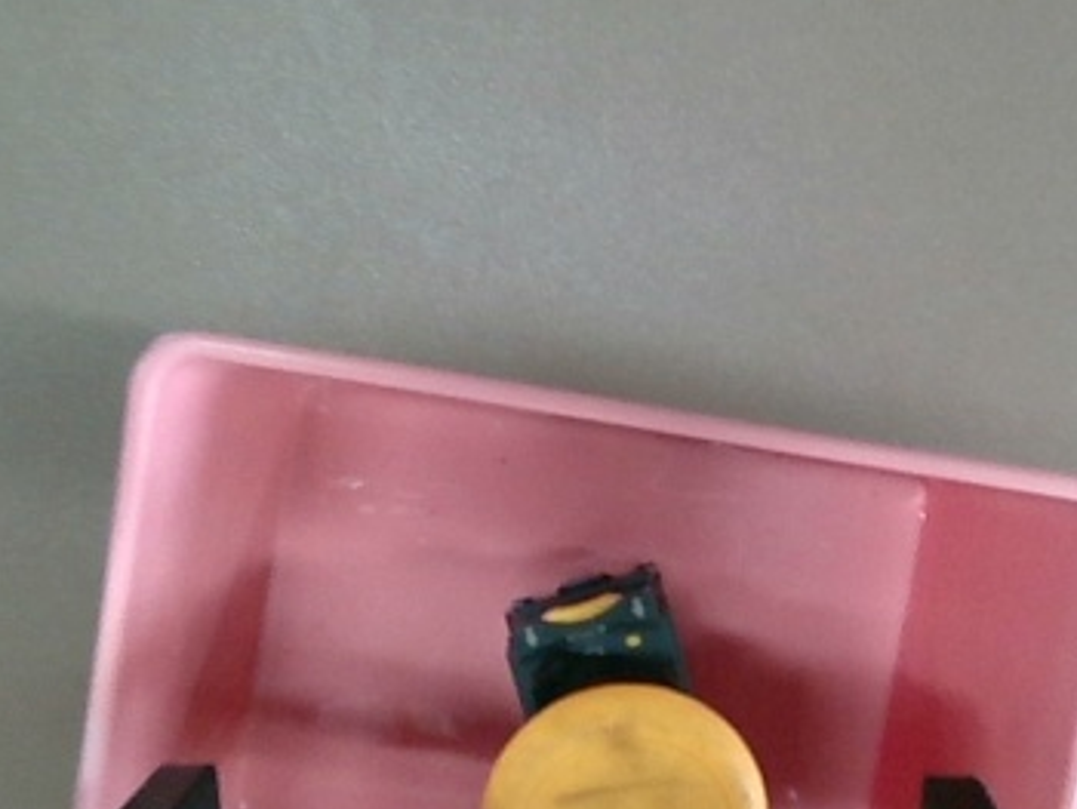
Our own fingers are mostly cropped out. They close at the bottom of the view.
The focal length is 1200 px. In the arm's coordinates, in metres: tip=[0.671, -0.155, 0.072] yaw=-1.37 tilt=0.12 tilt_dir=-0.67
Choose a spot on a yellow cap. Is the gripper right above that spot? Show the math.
Yellow cap: at (629, 798)
Where the gripper would land: (581, 804)
Gap right in the picture ~ 0.007 m
Gap up in the picture ~ 0.003 m
Picture right, in the arm's axes = (cos(yaw), sin(yaw)) = (cos(-1.37), sin(-1.37)) = (0.199, -0.980)
Picture up, in the arm's axes = (-sin(yaw), cos(yaw)) = (0.980, 0.199)
Move = gap right * picture right + gap up * picture up = 0.007 * (0.199, -0.980) + 0.003 * (0.980, 0.199) = (0.004, -0.006) m
Target = tip + move = (0.671, -0.155) + (0.004, -0.006) = (0.675, -0.161) m
Length of the move = sqrt(0.004**2 + (-0.006)**2) = 0.007 m
Lined up (within 0.02 m)? 0.007 < 0.02, so yes
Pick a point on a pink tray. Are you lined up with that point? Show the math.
Pink tray: at (893, 613)
Where the gripper would land: (581, 804)
Gap right in the picture ~ 0.067 m
Gap up in the picture ~ 0.006 m
Picture right, in the arm's axes = (cos(yaw), sin(yaw)) = (cos(-1.37), sin(-1.37)) = (0.199, -0.980)
Picture up, in the arm's axes = (-sin(yaw), cos(yaw)) = (0.980, 0.199)
Move = gap right * picture right + gap up * picture up = 0.067 * (0.199, -0.980) + 0.006 * (0.980, 0.199) = (0.019, -0.064) m
Target = tip + move = (0.671, -0.155) + (0.019, -0.064) = (0.690, -0.219) m
Length of the move = sqrt(0.019**2 + (-0.064)**2) = 0.067 m
Lined up (within 0.02 m)? 0.067 >= 0.02, so no
